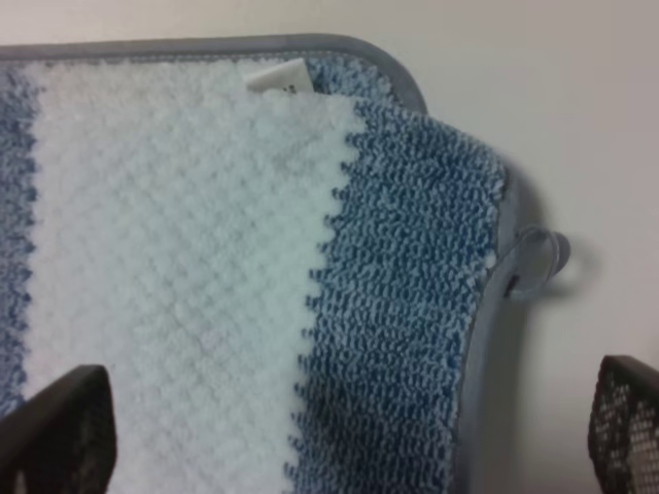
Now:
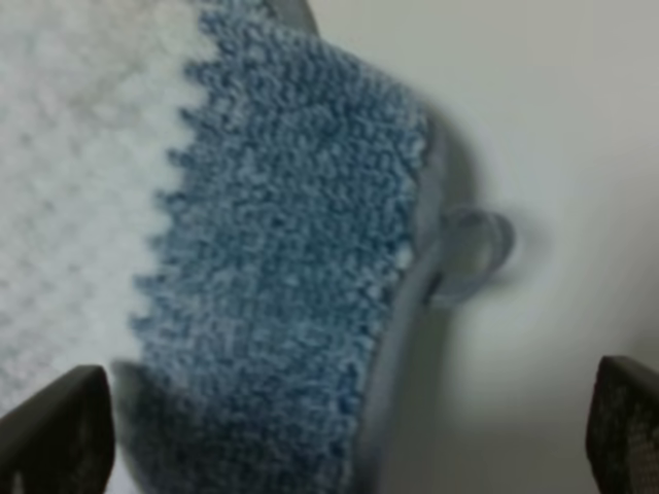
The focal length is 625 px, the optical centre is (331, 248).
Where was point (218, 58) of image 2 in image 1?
[366, 130]
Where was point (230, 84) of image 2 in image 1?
[373, 147]
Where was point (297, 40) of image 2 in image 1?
[415, 118]
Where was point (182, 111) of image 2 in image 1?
[342, 164]
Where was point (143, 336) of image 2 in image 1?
[316, 309]
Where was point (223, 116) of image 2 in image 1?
[368, 167]
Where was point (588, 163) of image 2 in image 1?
[624, 204]
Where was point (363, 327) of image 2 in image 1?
[463, 307]
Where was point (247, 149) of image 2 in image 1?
[383, 187]
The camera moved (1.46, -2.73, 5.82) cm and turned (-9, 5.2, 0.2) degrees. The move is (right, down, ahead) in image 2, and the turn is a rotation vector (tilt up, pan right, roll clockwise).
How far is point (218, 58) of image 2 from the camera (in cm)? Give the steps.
Same point in image 1: (366, 130)
Lens distortion: small
Without the rotation = (366, 130) rotated by (9, -5.2, -0.2) degrees = (309, 24)
Shift in x = 309 - 218 = 91 px
Pixels from centre = 309 - 331 = -22 px
Depth = (focal length × move right - pixels from centre × move ahead) / shift = (625 × 1.46 - (-22) × 5.82) / 91 = (912.5 - (-128.04)) / 91 = 1040.54 / 91 = 11.4 cm
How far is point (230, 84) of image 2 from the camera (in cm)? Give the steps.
Same point in image 1: (373, 147)
Lens distortion: small
Without the rotation = (373, 147) rotated by (9, -5.2, -0.2) degrees = (316, 43)
Shift in x = 316 - 230 = 86 px
Pixels from centre = 316 - 331 = -15 px
Depth = (focal length × move right - pixels from centre × move ahead) / shift = (625 × 1.46 - (-15) × 5.82) / 86 = (912.5 - (-87.3)) / 86 = 999.8 / 86 = 11.6 cm
